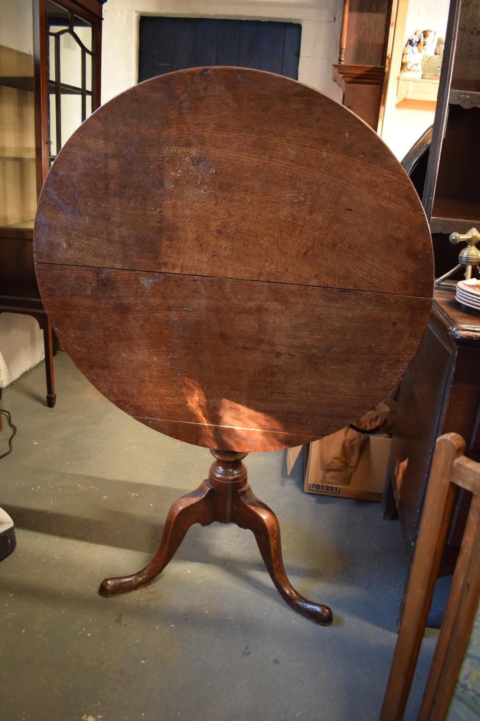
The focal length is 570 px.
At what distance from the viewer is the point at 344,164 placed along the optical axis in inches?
42.4

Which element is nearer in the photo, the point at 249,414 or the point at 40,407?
the point at 249,414

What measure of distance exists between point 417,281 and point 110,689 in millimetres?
1095

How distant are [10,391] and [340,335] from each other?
209cm

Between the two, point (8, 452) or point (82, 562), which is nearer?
point (82, 562)

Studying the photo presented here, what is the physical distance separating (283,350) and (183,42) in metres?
2.77

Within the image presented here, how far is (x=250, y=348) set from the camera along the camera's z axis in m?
1.23

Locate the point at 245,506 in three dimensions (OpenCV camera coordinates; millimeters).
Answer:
(15, 386, 1511)

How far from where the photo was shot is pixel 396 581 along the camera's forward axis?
167cm

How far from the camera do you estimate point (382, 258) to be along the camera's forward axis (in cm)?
112

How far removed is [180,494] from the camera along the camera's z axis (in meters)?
2.02

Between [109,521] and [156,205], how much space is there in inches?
43.7

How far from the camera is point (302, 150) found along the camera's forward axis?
1084 millimetres

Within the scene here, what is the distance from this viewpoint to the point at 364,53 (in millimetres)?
2674

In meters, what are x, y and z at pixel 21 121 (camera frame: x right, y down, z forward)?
(-0.93, -1.02, 2.44)

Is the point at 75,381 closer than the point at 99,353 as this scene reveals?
No

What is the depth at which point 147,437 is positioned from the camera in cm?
243

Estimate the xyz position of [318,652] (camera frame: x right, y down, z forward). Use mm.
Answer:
(191, 715, 1400)

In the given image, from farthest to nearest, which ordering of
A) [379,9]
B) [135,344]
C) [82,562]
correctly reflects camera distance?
[379,9]
[82,562]
[135,344]

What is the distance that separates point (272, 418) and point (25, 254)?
174 cm

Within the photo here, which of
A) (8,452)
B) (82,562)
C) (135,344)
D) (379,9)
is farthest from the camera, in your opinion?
(379,9)

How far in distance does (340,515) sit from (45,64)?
2171mm

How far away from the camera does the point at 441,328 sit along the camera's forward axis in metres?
1.35
